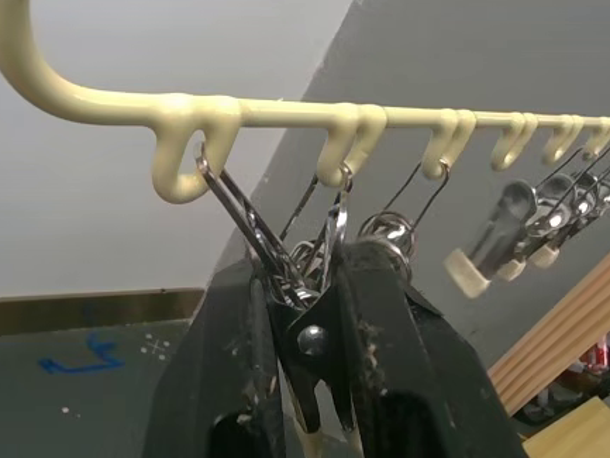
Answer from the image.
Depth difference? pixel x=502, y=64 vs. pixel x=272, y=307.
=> about 26.3 inches
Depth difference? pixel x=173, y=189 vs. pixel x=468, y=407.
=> about 1.3 inches
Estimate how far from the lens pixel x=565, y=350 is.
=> about 20.9 inches
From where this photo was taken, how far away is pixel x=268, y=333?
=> about 3.1 inches
